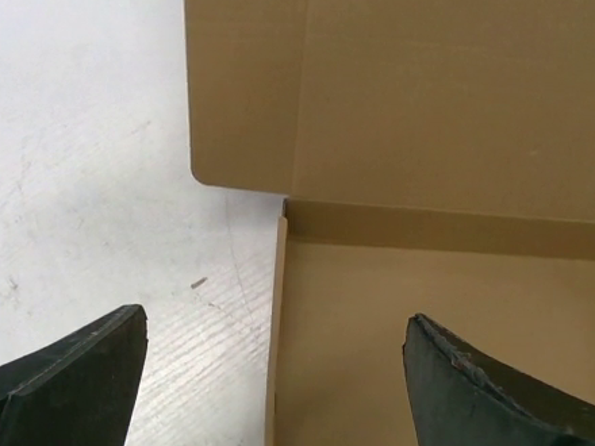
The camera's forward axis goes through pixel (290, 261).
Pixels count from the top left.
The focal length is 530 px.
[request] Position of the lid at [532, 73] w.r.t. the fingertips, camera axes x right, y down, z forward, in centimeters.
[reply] (12.8, -11.3, 12.0)
